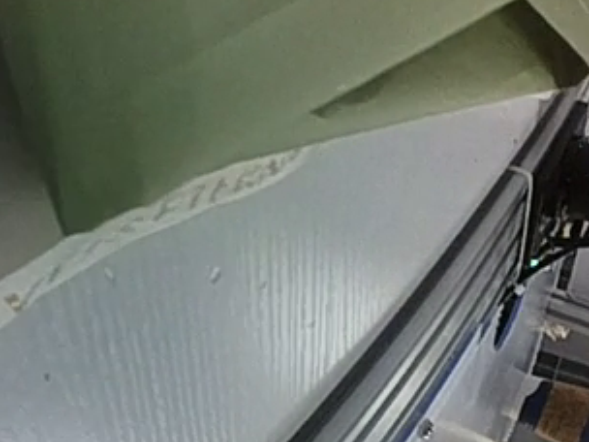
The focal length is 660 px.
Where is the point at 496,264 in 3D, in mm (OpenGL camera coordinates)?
(127, -27, -402)

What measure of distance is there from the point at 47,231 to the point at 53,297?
0.014 metres

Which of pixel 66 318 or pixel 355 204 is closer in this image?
pixel 66 318

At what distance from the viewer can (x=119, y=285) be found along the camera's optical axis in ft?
0.427

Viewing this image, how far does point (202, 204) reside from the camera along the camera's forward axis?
0.146 meters

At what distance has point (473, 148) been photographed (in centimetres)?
33.3

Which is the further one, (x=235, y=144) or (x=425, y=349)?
(x=425, y=349)

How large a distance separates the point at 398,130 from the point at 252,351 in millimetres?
98

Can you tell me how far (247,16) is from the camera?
86 millimetres

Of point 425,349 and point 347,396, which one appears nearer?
point 347,396

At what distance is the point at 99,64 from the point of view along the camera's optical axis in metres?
0.080

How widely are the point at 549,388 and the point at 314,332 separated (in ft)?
2.159

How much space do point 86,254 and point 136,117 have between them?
0.043 metres

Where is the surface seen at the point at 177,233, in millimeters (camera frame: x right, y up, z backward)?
(-26, -3, -142)

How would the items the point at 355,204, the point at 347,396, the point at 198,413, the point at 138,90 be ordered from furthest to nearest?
the point at 347,396 > the point at 355,204 > the point at 198,413 > the point at 138,90

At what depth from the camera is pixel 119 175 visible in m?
0.090

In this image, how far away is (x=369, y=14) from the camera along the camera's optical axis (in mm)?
96

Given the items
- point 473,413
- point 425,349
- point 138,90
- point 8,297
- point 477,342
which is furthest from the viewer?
point 473,413

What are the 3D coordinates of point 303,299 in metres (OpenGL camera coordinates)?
(0.003, -0.025, -0.206)

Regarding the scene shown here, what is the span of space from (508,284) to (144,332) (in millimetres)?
370

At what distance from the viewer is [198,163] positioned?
95mm

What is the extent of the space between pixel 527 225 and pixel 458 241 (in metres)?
0.131

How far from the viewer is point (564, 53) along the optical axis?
0.468ft
